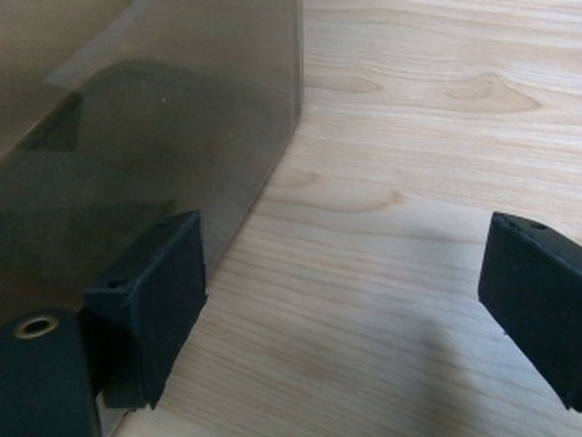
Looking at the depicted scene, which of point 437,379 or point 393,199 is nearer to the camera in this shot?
point 437,379

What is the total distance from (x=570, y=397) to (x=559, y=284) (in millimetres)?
20

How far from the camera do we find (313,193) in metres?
0.153

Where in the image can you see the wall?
(99, 137)

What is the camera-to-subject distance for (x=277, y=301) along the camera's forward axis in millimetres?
131

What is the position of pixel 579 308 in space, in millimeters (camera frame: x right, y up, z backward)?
(49, -15, -65)

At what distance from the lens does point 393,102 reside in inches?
6.85

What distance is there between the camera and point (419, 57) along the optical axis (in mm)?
188

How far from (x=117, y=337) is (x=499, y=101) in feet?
0.557

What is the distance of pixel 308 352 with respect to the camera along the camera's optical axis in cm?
12.1

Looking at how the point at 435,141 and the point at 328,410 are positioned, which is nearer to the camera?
the point at 328,410

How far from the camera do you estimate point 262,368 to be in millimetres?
121

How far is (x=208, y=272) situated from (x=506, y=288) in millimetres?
91

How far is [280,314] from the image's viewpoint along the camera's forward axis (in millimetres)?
129

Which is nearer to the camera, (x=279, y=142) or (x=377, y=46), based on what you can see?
(x=279, y=142)

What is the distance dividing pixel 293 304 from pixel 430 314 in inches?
1.71

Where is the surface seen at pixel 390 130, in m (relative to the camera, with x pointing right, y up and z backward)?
(0.042, 0.037, -0.165)

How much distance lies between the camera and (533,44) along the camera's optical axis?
182mm
